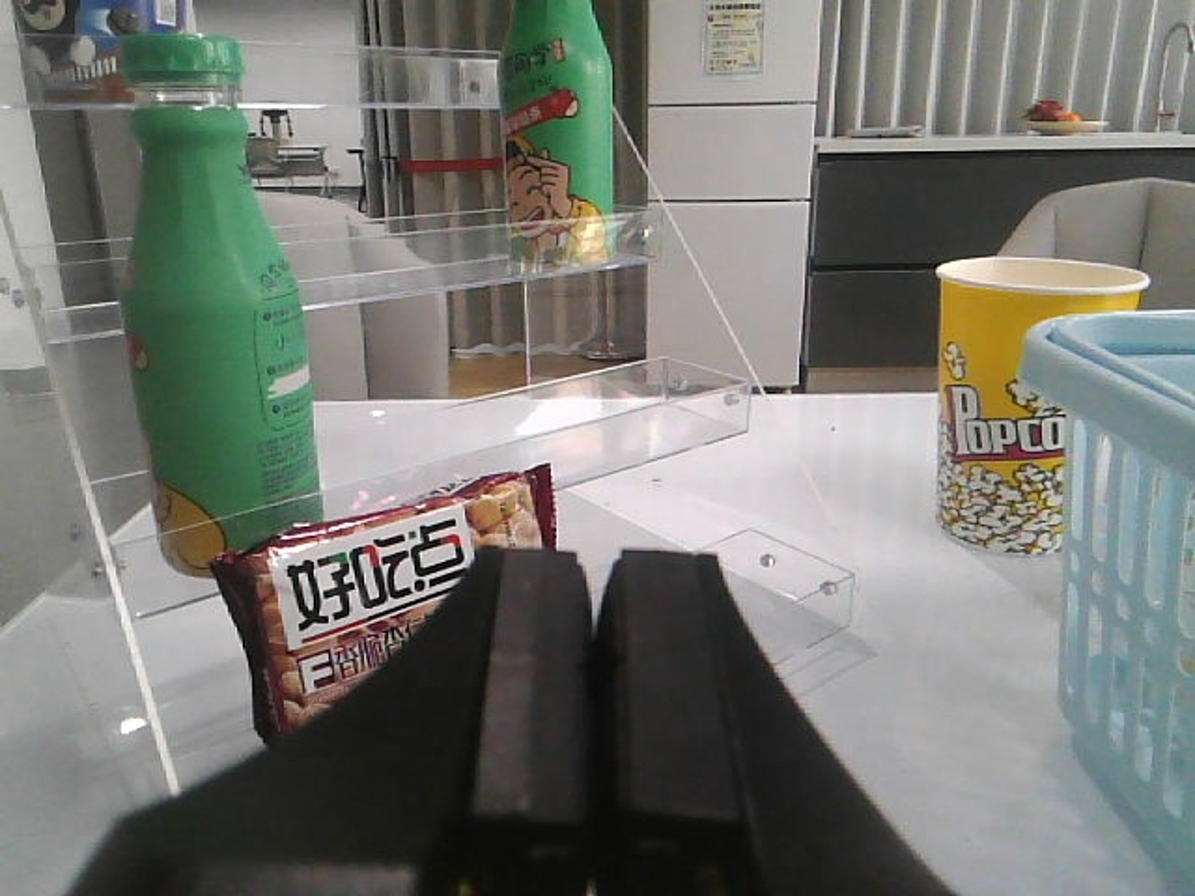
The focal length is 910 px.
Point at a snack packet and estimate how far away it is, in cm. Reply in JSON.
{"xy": [325, 598], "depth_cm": 35.5}
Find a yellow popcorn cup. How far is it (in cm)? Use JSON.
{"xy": [1001, 452], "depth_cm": 55.5}
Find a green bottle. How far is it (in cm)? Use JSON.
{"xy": [210, 297], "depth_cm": 34.6}
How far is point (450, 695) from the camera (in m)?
0.080
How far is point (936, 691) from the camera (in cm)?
44.1
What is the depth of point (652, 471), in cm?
73.0
